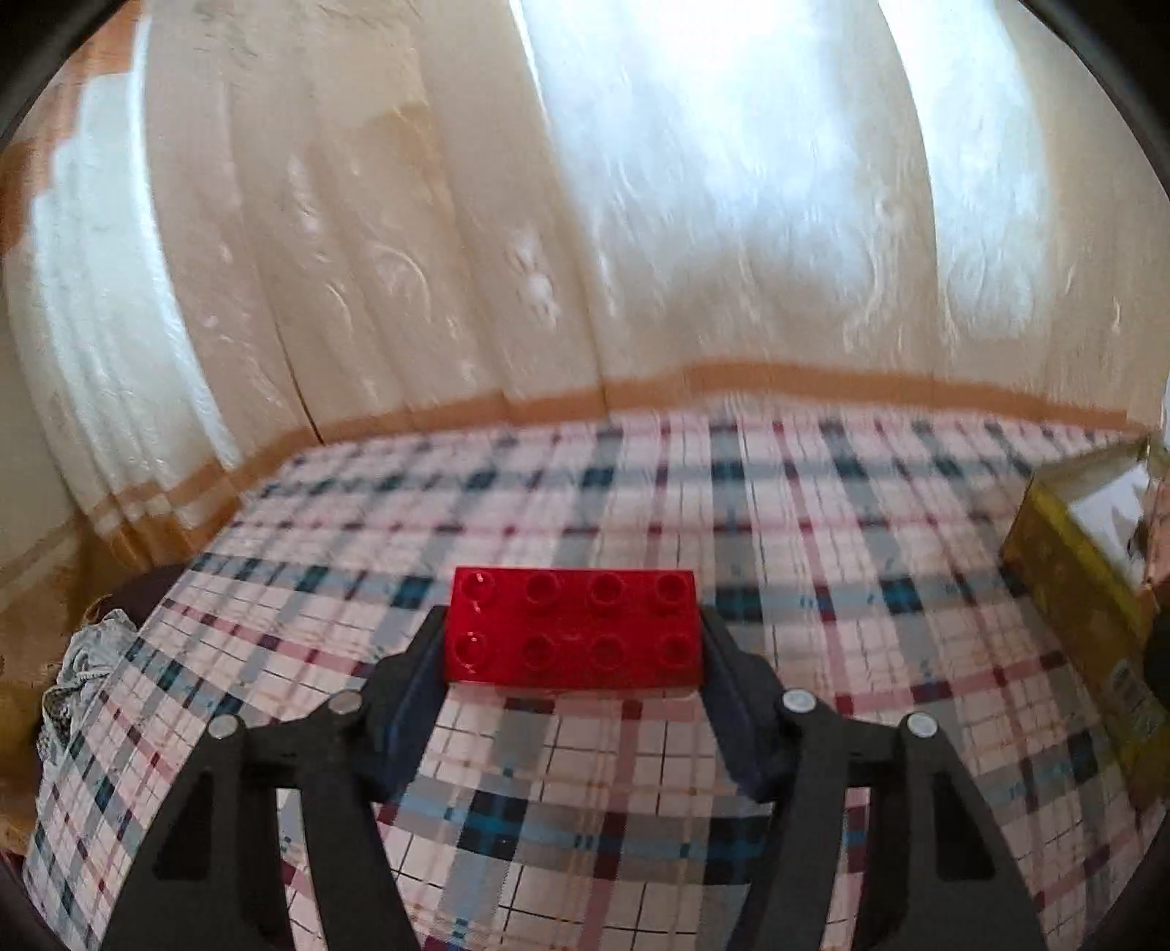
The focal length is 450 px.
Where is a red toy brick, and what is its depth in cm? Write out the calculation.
Location: (546, 628)
Endpoints: (445, 627), (699, 632)
Apparent size = √((699 - 445)² + (632 - 627)²) = 254 px
Physical size ≈ 6.1 cm
Distance = focal length · physical size / apparent size = 450 · 6.1 / 254 = 10.8 cm
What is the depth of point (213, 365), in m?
0.35
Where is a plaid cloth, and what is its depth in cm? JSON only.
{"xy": [842, 540], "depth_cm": 20.6}
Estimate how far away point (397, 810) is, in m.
0.13
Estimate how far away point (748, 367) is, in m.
0.33
